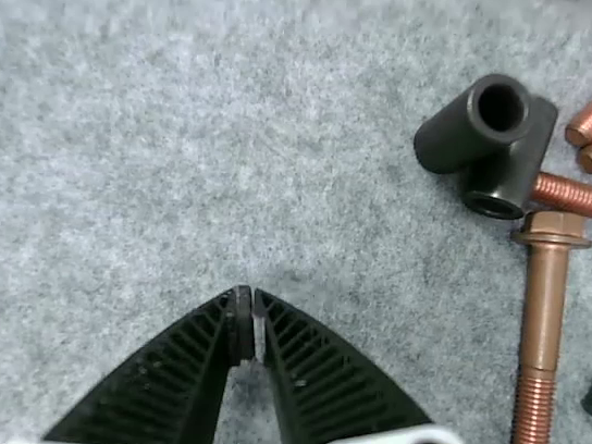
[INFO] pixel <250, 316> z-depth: 121 millimeters.
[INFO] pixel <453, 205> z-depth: 150 millimeters.
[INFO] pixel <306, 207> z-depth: 143 millimeters.
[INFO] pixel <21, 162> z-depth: 130 millimeters.
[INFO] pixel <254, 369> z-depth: 136 millimeters.
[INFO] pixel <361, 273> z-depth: 144 millimeters.
